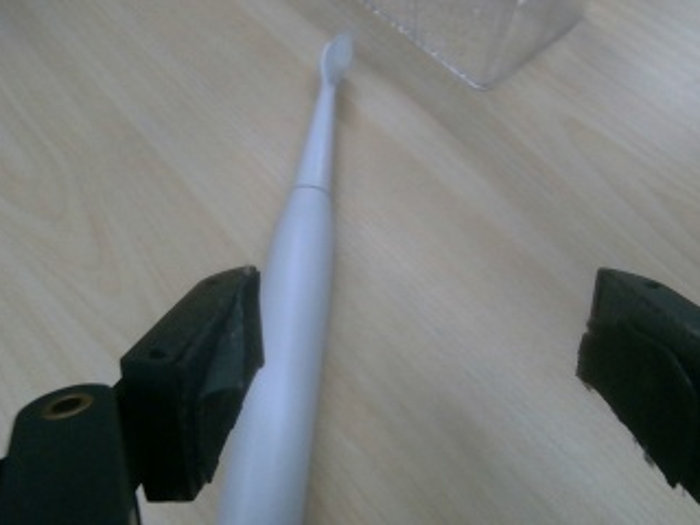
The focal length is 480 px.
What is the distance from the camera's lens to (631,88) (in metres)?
0.214

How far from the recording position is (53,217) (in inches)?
7.97

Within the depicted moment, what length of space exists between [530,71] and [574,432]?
0.533ft

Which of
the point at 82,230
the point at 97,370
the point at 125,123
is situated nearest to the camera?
the point at 97,370

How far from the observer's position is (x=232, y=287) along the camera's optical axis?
0.087m

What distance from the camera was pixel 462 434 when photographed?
159 mm

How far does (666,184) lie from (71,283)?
24.5 cm

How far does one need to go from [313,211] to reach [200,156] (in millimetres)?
68

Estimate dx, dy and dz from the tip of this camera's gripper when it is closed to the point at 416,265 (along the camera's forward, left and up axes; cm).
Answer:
(7.3, -1.0, 0.5)

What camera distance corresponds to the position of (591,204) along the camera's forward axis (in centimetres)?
19.1

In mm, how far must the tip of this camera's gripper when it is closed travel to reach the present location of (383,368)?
66

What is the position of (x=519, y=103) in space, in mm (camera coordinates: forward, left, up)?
(213, -78, 73)

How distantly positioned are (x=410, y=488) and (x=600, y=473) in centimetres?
6.3

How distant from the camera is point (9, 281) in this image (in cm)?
19.2

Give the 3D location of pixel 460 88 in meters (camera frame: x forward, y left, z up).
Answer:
(0.218, -0.052, 0.081)

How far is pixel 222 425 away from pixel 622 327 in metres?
0.072

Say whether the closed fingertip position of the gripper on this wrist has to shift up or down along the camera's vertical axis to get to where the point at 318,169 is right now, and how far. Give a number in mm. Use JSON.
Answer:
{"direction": "up", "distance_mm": 43}

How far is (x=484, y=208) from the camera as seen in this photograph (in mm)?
193

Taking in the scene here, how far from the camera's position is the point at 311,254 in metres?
0.169

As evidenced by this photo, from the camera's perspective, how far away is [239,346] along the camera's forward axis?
8.6cm

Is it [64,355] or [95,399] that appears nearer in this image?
[95,399]

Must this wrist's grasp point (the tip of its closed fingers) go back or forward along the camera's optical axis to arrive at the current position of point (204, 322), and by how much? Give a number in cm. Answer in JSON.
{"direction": "back", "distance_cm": 3.6}

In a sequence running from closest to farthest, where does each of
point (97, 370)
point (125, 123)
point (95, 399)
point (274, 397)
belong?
point (95, 399), point (274, 397), point (97, 370), point (125, 123)

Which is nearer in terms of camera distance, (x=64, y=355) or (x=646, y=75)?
(x=64, y=355)

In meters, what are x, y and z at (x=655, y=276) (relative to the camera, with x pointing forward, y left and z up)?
(0.177, -0.119, -0.006)

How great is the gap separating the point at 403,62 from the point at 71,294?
175 mm

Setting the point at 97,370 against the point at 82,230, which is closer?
the point at 97,370
